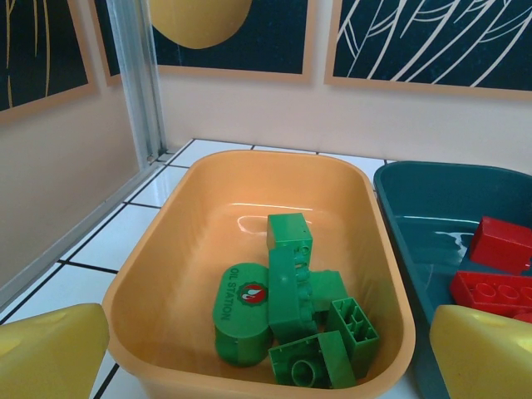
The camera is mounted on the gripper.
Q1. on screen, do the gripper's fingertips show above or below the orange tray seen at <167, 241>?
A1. below

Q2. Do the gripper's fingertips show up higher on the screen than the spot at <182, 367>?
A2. yes

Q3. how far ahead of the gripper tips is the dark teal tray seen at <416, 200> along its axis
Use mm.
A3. 236

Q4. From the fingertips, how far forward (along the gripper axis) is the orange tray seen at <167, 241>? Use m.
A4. 0.136

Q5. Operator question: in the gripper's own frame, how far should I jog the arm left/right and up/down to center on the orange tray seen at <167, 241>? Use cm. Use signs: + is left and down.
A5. [7.4, 6.3]

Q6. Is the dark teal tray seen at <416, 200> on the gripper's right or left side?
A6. right

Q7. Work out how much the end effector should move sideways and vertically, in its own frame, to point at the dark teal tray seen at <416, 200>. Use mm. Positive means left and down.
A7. [-154, 78]

